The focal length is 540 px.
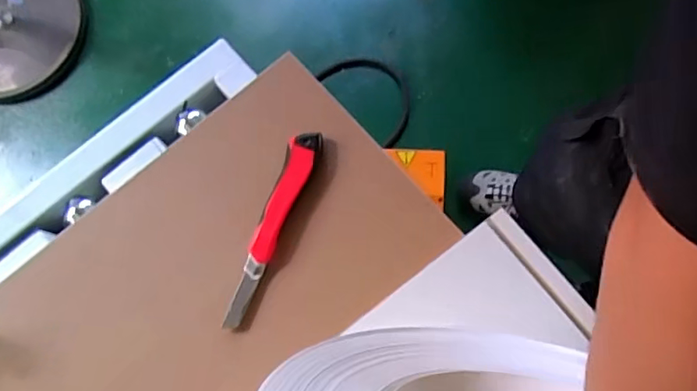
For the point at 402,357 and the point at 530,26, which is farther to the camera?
the point at 530,26

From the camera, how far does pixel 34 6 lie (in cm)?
147.1

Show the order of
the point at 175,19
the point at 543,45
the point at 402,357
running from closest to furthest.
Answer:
1. the point at 402,357
2. the point at 543,45
3. the point at 175,19

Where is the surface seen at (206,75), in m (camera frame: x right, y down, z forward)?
(-0.173, -0.146, 0.658)

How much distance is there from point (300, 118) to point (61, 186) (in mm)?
302

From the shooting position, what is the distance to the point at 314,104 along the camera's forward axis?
59.0cm

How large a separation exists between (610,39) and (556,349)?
1.152 metres

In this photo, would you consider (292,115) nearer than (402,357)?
No

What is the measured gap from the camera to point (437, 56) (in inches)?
56.74

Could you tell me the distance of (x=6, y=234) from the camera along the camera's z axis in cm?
63.7

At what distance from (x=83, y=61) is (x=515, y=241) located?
1.375 meters

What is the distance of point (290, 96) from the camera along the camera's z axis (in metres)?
0.585

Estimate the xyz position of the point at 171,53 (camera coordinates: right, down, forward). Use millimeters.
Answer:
(-507, -408, 1547)

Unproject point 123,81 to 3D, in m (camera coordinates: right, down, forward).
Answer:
(-0.630, -0.320, 1.511)

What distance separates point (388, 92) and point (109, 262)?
39.33 inches

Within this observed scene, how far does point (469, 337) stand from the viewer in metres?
0.495

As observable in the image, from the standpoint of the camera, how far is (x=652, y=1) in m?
1.353

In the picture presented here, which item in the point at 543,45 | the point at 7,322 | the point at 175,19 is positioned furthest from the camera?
the point at 175,19

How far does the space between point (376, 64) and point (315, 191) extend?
3.057 feet

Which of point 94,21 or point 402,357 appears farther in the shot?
point 94,21

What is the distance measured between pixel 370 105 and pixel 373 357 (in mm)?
1071

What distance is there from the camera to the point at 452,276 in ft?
1.746

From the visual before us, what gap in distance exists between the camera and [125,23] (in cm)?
155.2
